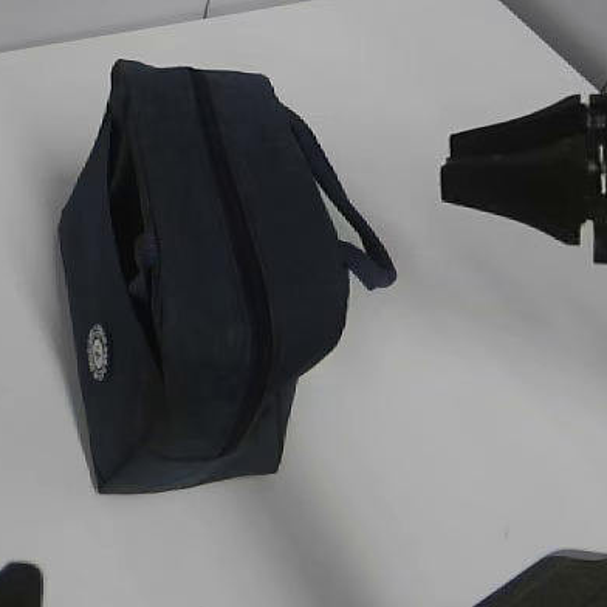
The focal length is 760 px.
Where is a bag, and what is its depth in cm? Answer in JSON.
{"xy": [206, 262], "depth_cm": 39.3}
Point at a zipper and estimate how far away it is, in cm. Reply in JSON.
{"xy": [251, 277], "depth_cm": 39.6}
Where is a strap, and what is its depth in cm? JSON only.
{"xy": [372, 267], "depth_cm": 44.6}
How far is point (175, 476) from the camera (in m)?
0.45
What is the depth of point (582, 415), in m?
0.59
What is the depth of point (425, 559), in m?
0.49
